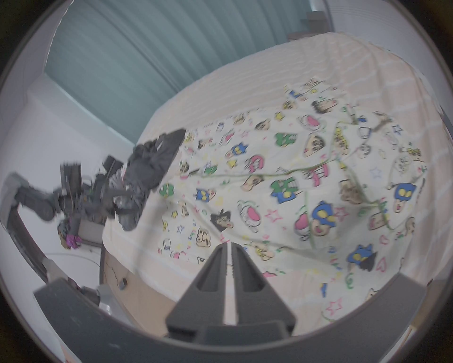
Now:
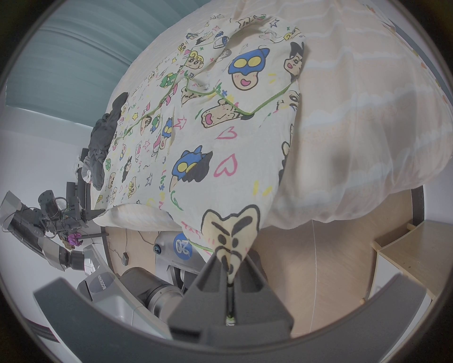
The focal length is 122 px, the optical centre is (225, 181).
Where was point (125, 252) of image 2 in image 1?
[125, 278]
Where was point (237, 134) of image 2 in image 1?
moved
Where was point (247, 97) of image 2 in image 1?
moved
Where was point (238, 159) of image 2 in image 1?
moved
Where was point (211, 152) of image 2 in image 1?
moved
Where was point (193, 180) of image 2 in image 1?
moved
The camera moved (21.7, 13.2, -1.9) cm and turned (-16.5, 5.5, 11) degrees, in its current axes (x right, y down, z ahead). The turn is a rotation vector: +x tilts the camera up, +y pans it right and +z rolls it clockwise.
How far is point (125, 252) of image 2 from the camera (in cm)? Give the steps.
Same point in image 1: (125, 278)
Lens distortion: too large to triangulate
Depth: about 111.9 cm
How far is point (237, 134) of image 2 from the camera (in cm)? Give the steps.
Same point in image 1: it moved, so can't triangulate
Depth: about 10.1 cm
